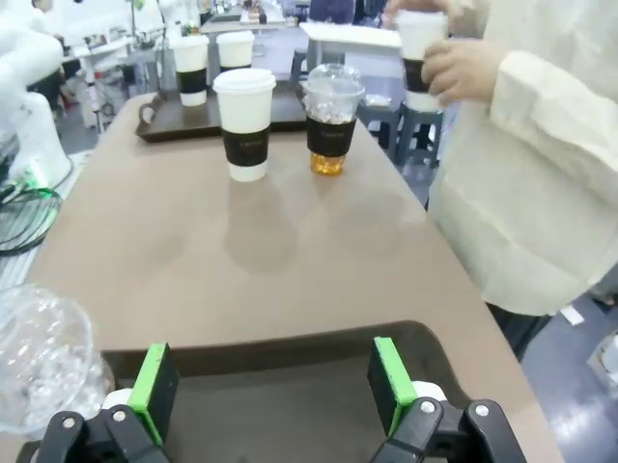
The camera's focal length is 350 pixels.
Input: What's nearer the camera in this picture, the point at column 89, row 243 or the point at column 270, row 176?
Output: point at column 89, row 243
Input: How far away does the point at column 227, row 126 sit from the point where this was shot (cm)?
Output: 48.8
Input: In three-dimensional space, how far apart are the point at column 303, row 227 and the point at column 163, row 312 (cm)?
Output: 21.5
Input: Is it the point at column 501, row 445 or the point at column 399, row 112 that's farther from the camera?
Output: point at column 399, row 112
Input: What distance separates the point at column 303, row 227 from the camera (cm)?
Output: 47.4
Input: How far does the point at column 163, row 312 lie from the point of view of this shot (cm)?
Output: 35.6
